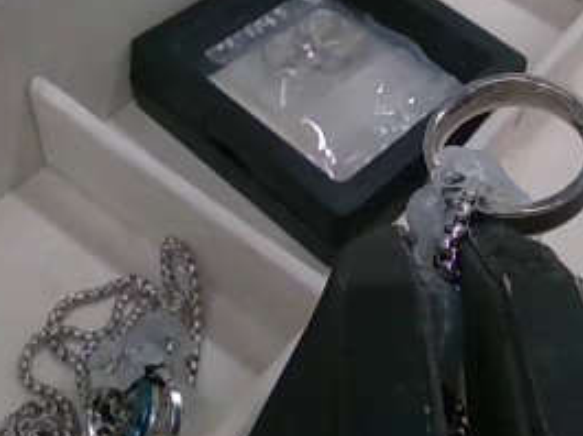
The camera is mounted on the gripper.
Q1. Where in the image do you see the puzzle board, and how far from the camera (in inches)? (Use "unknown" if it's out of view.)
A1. unknown

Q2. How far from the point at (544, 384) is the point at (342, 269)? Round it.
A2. Close to 1 inch.

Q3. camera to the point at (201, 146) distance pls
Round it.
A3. About 8 inches from the camera.

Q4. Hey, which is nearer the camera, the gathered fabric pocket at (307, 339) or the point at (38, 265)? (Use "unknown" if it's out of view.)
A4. unknown

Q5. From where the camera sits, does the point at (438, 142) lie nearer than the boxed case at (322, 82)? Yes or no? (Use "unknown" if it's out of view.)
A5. Yes

